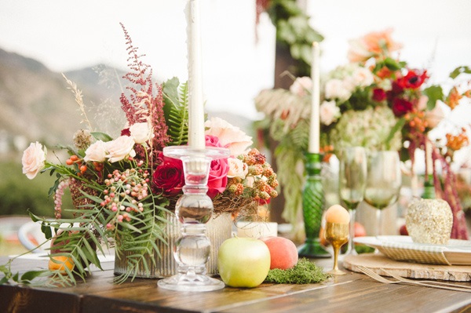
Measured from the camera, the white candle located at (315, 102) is 1.55 metres away.
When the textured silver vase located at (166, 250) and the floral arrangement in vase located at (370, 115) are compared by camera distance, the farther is the floral arrangement in vase.
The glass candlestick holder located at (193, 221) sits 1.10 metres from the camera.
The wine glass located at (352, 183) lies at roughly 1.55 metres from the camera.
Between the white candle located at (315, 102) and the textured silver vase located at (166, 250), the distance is 0.53 metres.
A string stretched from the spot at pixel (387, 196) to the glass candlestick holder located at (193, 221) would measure 0.61 metres.
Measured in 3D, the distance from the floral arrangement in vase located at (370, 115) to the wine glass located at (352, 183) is 0.25 metres.
